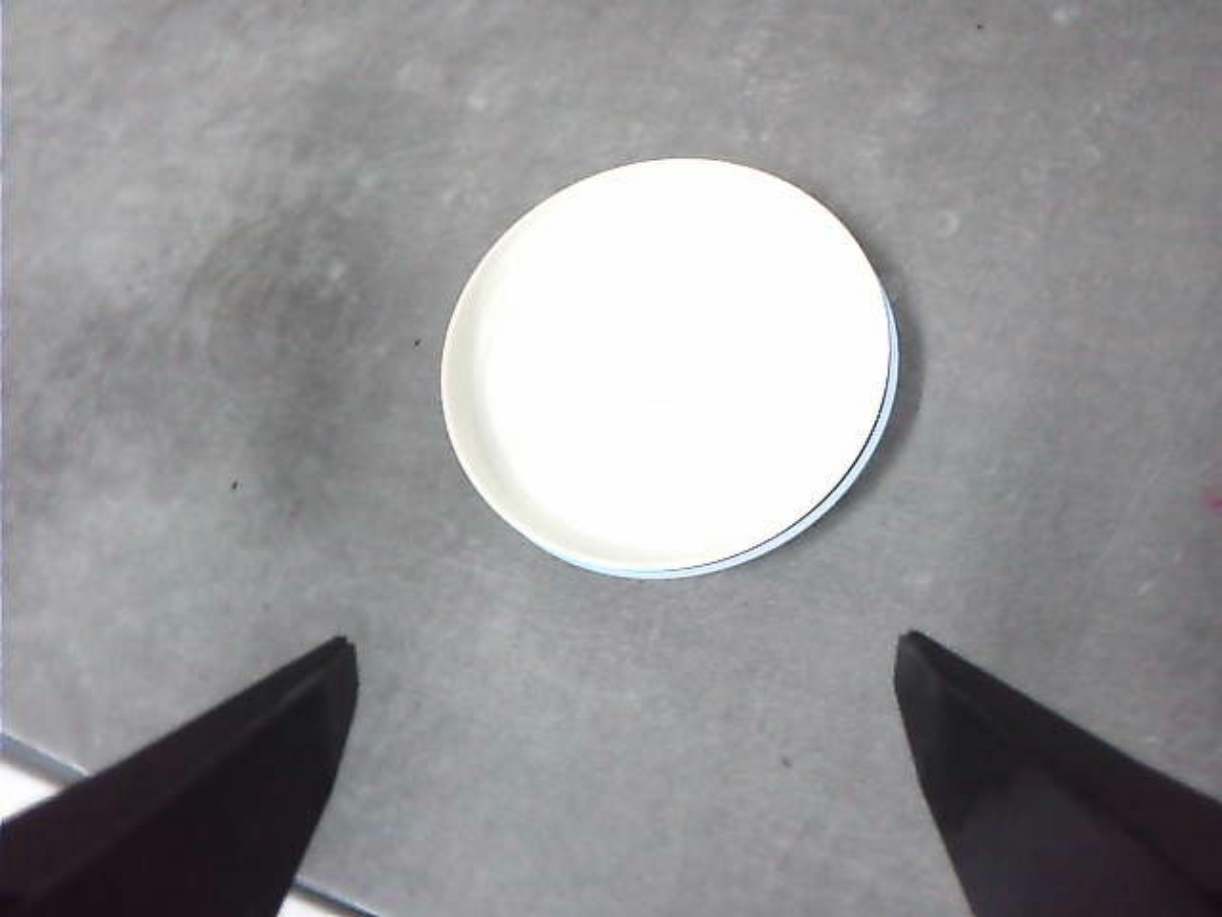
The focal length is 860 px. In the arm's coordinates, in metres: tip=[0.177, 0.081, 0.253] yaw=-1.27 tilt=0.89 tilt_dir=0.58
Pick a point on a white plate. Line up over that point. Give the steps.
White plate: pixel (673, 354)
Going straight down, the gripper lands at: (829, 812)
Offset right in the picture ≈ -0.051 m
Offset up in the picture ≈ 0.205 m
Picture right, in the arm's axes = (cos(yaw), sin(yaw)) = (cos(-1.27), sin(-1.27)) = (0.296, -0.955)
Picture up, in the arm's axes = (-sin(yaw), cos(yaw)) = (0.955, 0.296)
Move = offset right · picture right + offset up · picture up = -0.051 · (0.296, -0.955) + 0.205 · (0.955, 0.296) = (0.181, 0.109) m
Target = tip + move = (0.177, 0.081) + (0.181, 0.109) = (0.358, 0.190) m
Distance to move = √(0.181² + 0.109²) = 0.211 m
Lined up already (within 0.02 m)? 0.211 ≥ 0.02, so no
